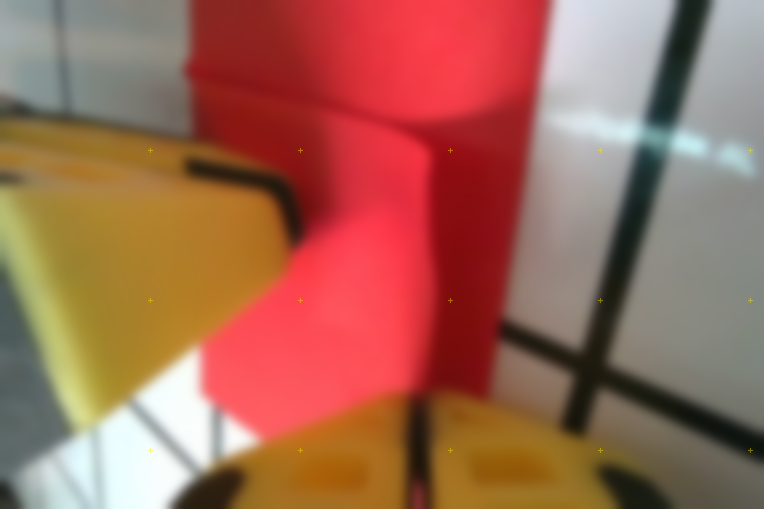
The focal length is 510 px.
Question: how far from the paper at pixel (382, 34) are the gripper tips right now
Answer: About 2.7 inches.

